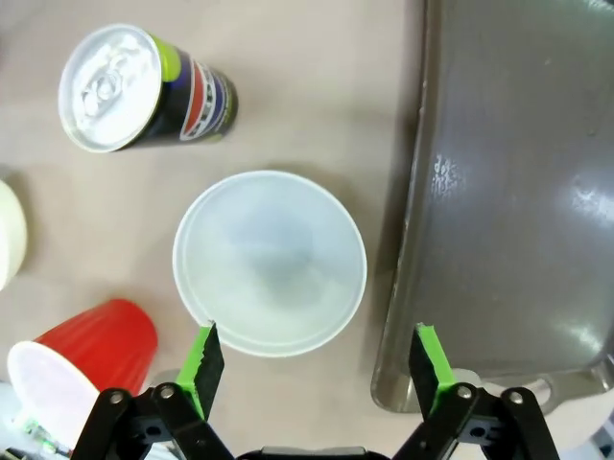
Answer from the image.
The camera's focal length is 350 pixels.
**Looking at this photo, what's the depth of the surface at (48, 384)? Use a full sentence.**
From where the picture was taken, the surface at (48, 384) is about 0.164 m away.

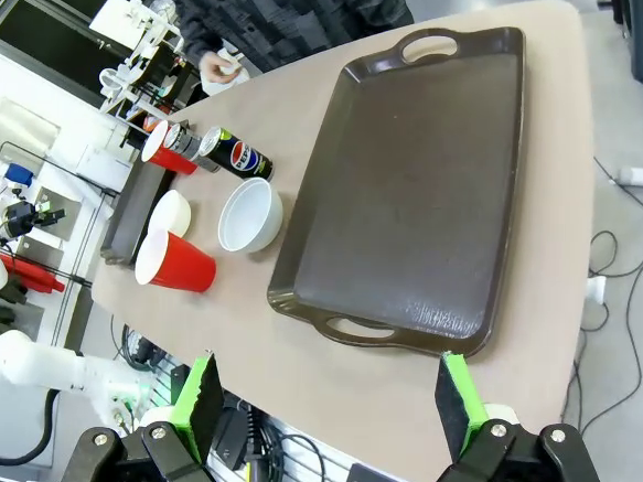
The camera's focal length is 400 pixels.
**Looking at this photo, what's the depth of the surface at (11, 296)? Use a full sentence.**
From where the picture was taken, the surface at (11, 296) is about 2.868 m away.

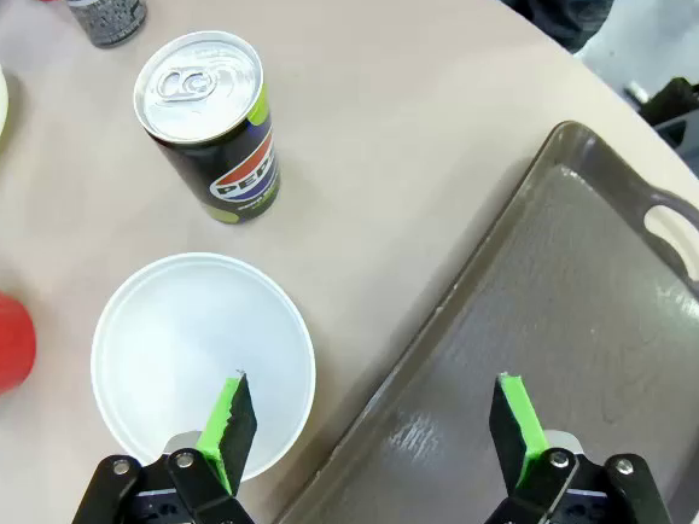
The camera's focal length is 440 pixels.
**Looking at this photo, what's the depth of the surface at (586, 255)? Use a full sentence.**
From where the picture was taken, the surface at (586, 255) is about 0.271 m away.

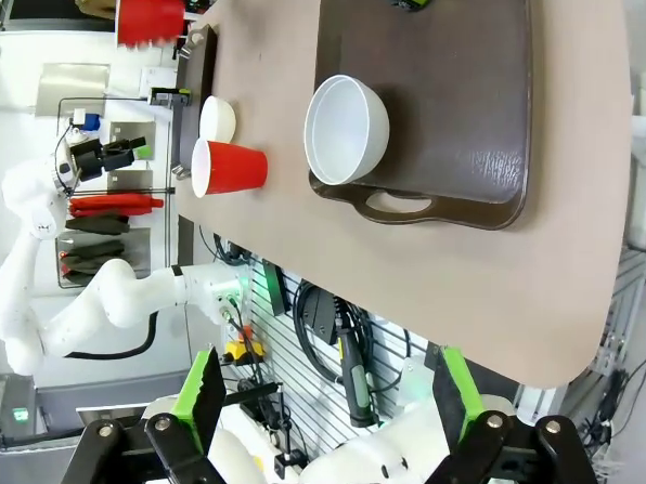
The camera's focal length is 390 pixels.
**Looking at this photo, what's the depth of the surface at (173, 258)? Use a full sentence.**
From where the picture was taken, the surface at (173, 258) is about 4.075 m away.

